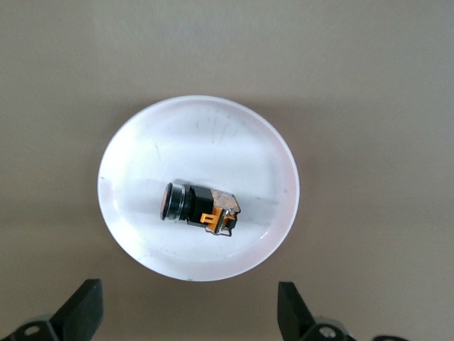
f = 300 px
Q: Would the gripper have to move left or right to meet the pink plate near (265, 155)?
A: right
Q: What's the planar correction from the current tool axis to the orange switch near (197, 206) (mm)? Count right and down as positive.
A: -1, -25
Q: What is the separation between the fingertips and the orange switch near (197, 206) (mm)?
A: 104
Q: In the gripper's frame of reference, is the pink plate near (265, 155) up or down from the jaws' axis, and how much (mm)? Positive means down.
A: -69
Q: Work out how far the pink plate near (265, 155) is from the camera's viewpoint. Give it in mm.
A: 278
